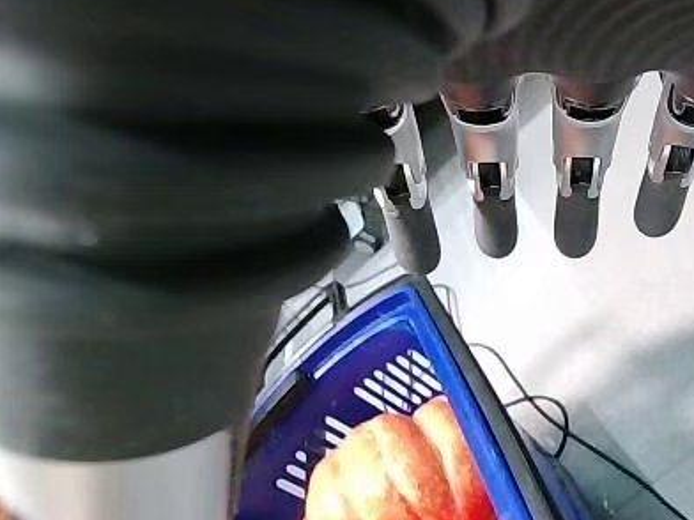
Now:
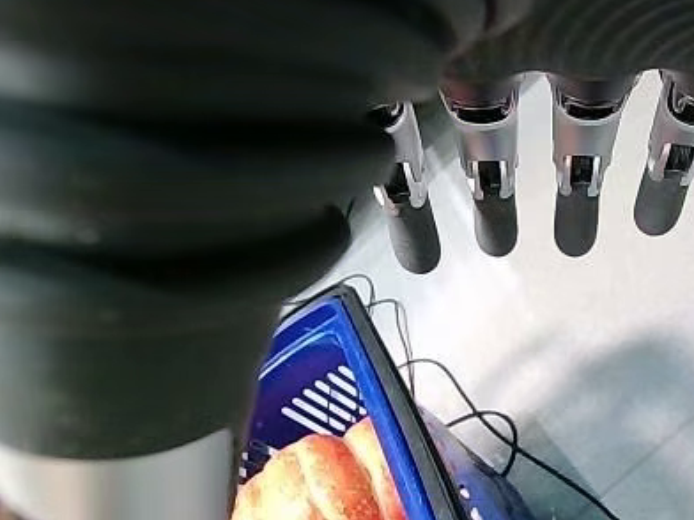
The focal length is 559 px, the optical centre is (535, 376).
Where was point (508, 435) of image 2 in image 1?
[560, 420]
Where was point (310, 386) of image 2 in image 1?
[381, 368]
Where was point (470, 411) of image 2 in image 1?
[521, 395]
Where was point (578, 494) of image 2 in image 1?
[630, 479]
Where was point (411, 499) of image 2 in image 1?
[495, 476]
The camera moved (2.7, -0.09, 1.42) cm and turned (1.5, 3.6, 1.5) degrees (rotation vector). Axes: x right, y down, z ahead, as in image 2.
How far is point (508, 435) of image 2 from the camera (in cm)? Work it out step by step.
Same point in image 1: (560, 420)
Lens distortion: small
Without the rotation = (560, 420) rotated by (-1.5, -3.6, -1.5) degrees = (526, 435)
Parallax in x = 526 - 508 = 18 px
Pixels from centre = 526 - 535 = -9 px
Depth = (focal length · move right - pixels from centre · move ahead) / parallax = (559 · 2.7 - (-9) · 1.42) / 18 = (1509.3 - (-12.78)) / 18 = 1522.08 / 18 = 84.6 cm
